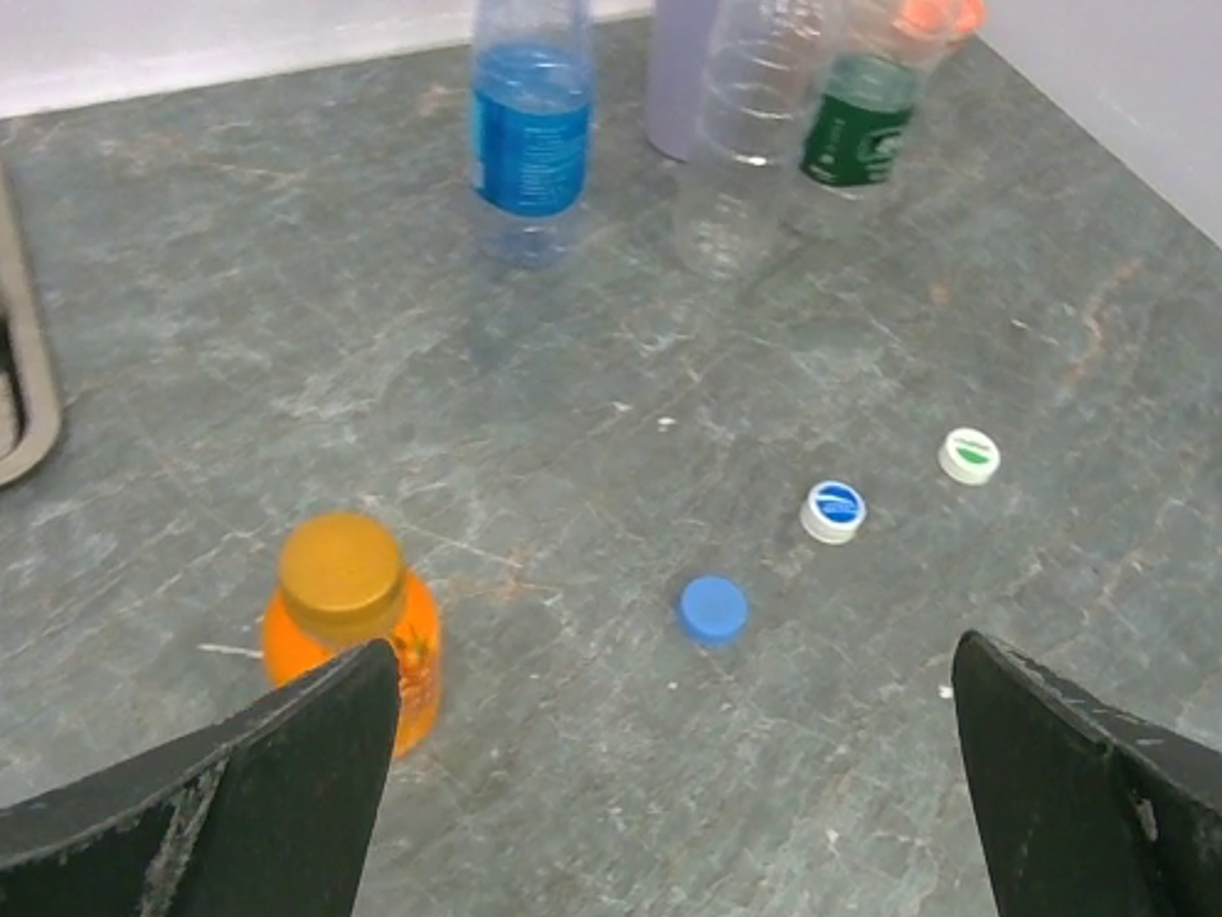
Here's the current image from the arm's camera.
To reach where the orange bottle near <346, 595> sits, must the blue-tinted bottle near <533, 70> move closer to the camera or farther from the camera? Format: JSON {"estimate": "closer"}
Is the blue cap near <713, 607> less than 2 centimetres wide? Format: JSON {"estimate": false}
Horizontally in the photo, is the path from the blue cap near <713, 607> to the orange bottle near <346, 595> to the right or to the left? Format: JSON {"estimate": "left"}
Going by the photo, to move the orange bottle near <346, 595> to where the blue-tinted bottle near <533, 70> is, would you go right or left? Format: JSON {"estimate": "right"}
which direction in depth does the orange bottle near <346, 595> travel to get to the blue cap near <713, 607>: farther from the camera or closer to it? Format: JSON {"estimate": "farther"}
